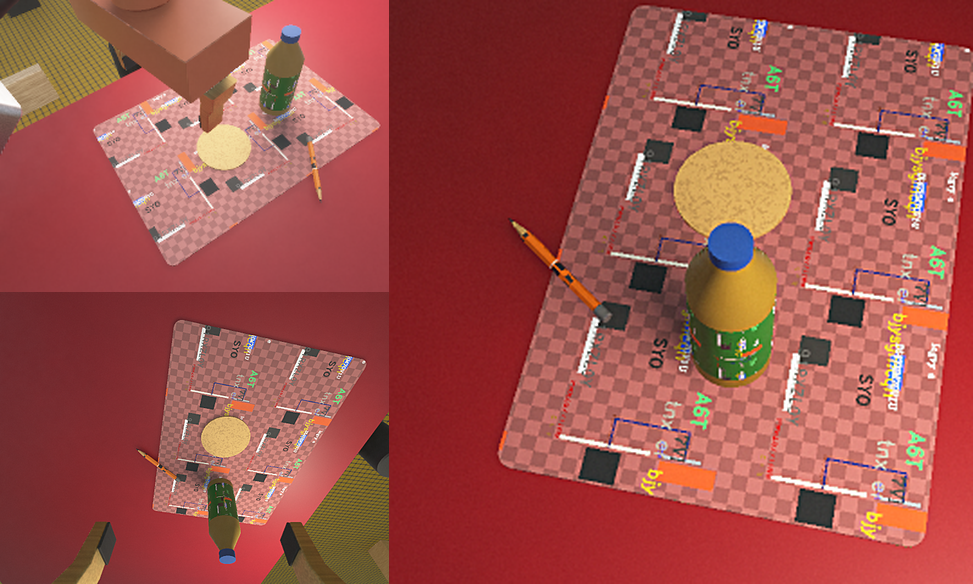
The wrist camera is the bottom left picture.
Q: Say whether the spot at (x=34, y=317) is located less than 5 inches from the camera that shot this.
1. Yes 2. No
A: 2
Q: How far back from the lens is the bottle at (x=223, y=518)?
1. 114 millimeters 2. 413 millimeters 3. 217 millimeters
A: 2
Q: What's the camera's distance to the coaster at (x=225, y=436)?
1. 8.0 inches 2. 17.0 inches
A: 2
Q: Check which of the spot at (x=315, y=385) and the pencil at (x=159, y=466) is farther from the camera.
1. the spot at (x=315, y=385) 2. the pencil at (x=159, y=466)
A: 2
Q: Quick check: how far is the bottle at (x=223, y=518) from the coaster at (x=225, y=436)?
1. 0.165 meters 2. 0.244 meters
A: 1
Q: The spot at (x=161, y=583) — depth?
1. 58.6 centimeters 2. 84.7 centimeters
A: 2
